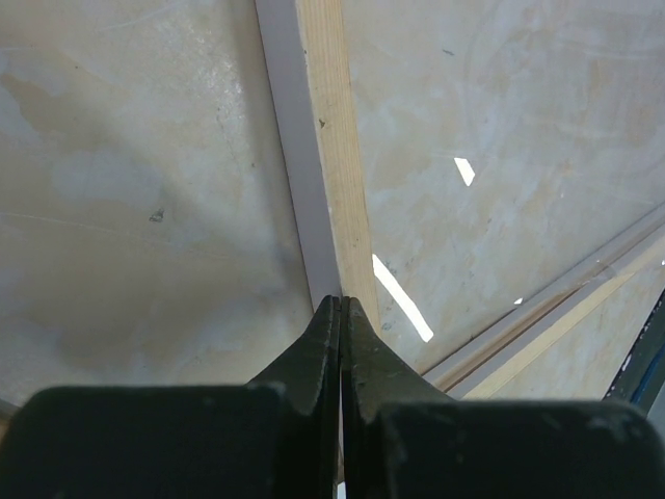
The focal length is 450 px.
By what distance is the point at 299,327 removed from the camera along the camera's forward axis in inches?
6.58

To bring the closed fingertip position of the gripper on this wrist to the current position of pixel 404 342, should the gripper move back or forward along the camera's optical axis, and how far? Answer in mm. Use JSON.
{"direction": "forward", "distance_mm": 56}

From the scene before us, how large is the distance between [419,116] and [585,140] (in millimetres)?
145

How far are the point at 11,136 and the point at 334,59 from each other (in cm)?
8.3

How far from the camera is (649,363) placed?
44.4 cm

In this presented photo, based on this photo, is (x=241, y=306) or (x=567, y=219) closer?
(x=241, y=306)

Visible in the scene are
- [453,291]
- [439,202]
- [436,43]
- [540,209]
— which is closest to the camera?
[436,43]

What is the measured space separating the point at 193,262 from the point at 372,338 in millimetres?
63

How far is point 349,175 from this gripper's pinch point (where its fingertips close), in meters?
0.043

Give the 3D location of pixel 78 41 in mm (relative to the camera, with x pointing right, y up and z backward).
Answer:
(-60, 49, -107)

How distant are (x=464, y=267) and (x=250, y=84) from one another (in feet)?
0.450

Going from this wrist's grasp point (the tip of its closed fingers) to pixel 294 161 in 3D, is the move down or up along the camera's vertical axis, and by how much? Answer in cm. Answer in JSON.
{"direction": "up", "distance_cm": 4.7}

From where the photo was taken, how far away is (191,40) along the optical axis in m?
0.121

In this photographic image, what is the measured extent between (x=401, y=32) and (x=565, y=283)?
0.667 feet

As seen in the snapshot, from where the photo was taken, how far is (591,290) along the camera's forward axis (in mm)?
304

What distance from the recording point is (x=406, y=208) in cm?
18.6

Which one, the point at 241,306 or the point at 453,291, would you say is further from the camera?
the point at 453,291

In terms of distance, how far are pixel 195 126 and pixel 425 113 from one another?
0.309ft

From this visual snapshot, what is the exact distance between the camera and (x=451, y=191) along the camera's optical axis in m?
0.201

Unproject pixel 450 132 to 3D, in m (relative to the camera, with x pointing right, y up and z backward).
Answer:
(0.050, 0.050, -0.191)

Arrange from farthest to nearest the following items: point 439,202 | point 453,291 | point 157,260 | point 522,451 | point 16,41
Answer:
point 453,291 → point 439,202 → point 157,260 → point 16,41 → point 522,451

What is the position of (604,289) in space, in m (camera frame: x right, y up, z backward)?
(0.196, -0.029, -0.318)

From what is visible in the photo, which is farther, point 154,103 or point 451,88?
point 451,88

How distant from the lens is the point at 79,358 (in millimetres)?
124

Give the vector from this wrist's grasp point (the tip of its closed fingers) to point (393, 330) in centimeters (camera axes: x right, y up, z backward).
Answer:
(2.4, -1.6, -4.9)

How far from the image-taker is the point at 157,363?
0.451 ft

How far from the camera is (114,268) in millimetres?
124
